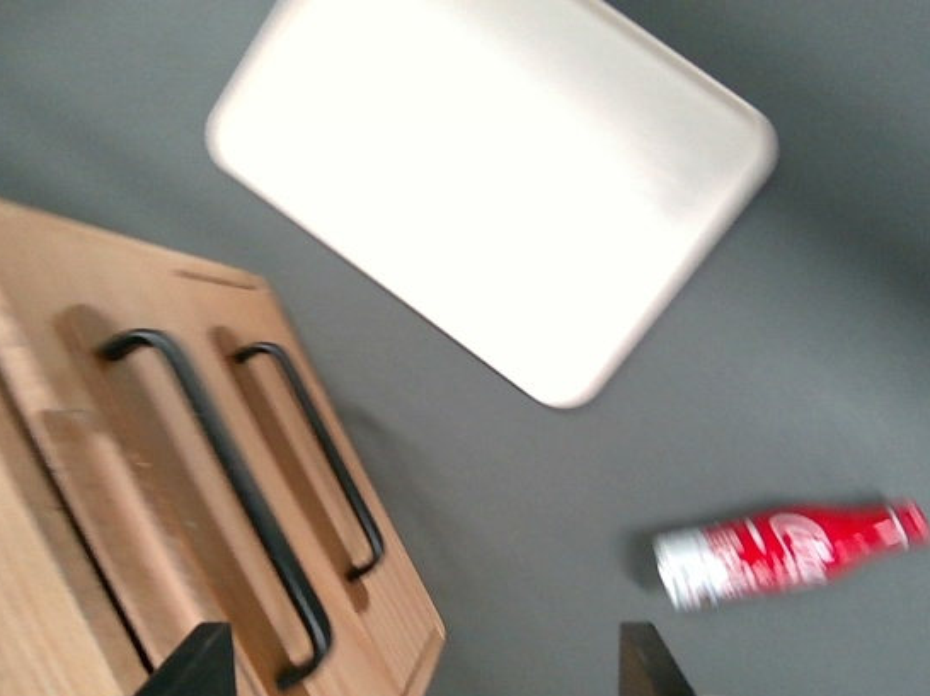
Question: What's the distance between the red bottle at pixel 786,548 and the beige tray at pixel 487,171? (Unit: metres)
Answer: Around 0.36 metres.

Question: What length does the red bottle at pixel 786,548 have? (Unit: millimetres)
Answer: 200 millimetres.

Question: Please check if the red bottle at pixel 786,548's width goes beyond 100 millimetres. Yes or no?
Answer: no

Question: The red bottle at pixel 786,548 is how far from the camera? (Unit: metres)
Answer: 0.48 metres, roughly.

